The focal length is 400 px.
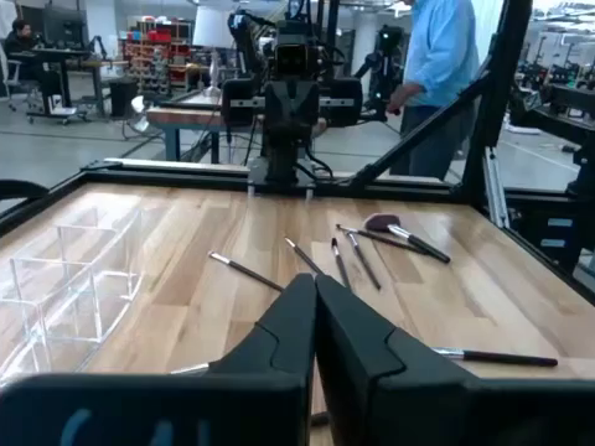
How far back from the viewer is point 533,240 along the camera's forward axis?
78.1 cm

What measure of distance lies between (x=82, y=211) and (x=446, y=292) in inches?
20.99

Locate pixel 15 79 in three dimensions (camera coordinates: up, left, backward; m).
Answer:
(1.549, 3.053, -4.206)

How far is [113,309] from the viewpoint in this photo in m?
0.39

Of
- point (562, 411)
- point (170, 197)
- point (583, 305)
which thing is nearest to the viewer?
point (562, 411)

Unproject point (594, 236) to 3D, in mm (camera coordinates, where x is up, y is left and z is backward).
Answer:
(-25, -569, -784)

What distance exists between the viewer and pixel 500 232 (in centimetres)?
64.8

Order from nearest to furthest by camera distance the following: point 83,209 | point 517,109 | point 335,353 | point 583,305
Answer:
point 335,353
point 583,305
point 83,209
point 517,109

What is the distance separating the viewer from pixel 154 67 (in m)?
4.31

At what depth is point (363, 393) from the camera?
0.214ft

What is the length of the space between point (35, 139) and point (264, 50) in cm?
452.8

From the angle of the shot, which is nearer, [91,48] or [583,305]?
[583,305]

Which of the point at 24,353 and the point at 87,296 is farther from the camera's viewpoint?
the point at 87,296

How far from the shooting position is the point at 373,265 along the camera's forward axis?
51.3 centimetres

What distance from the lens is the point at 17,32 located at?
3.98m

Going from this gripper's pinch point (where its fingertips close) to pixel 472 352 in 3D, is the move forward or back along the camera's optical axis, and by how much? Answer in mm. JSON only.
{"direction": "forward", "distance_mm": 252}

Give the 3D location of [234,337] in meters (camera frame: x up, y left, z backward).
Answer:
(-0.104, 0.057, -0.362)

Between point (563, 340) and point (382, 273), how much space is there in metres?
0.19

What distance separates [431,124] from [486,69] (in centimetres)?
11.8

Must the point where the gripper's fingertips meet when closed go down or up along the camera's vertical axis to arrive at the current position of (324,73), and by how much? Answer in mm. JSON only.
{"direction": "up", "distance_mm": 237}

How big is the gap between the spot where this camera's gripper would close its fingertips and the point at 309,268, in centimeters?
38.6

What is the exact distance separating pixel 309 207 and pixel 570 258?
1.749 ft

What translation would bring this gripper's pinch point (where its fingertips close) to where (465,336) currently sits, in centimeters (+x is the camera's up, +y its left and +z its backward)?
(-8.9, -15.5, -27.9)

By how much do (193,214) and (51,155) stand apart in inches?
149.15

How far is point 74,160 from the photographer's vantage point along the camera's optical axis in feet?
11.73

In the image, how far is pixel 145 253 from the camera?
1.631 feet

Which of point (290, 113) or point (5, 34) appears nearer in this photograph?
point (290, 113)
